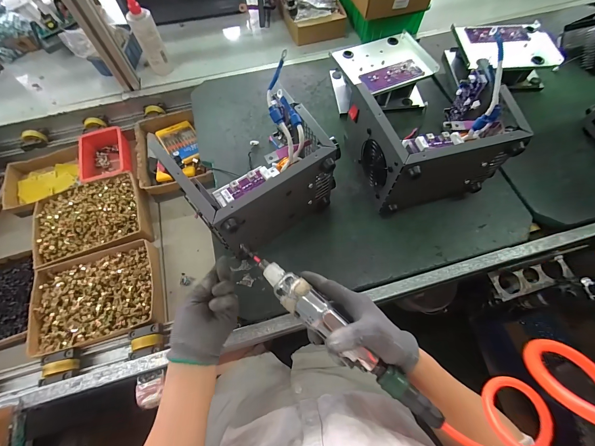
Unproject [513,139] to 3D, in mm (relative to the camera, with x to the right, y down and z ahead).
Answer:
(311, -121, 393)

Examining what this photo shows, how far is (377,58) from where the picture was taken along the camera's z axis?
61.3 centimetres

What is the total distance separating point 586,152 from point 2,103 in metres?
1.38

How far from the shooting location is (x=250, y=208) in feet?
1.25

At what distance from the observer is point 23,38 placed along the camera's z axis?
0.75 metres

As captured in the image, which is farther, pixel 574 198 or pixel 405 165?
pixel 574 198

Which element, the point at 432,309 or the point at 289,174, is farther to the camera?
the point at 432,309

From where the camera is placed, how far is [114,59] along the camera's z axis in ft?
2.04

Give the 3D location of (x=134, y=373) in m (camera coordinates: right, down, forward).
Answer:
(-0.250, 0.233, 0.423)

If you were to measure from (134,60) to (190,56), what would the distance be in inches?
5.55

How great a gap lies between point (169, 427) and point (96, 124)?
0.70 m

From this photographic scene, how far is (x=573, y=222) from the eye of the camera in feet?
1.62

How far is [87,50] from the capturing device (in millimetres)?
647

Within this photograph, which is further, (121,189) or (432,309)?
(432,309)

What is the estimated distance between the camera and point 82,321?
48.8 cm

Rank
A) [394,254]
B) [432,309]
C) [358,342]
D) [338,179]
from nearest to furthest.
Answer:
[358,342], [394,254], [338,179], [432,309]

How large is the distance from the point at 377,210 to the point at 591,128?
47.3cm

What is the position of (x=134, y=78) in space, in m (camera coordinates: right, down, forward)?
(-0.398, -0.354, 0.669)

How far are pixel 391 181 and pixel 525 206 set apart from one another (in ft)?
0.97

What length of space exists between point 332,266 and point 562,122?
58.6 centimetres

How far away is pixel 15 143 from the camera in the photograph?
2.164 ft

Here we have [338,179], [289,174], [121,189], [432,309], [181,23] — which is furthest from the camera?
[432,309]

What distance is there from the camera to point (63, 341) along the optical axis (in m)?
0.48
